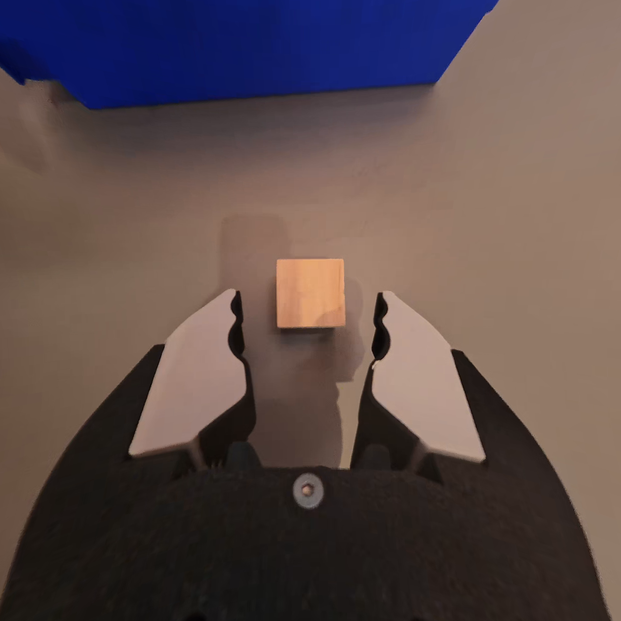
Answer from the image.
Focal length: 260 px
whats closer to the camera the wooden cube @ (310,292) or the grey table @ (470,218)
The wooden cube.

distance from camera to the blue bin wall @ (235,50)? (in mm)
157 mm.

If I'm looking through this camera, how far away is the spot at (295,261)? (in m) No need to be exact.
0.15 m.

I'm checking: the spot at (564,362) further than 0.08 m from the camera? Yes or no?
Yes.

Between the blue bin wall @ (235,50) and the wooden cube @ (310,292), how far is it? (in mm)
154 mm.

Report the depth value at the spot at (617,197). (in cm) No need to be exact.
21 cm.

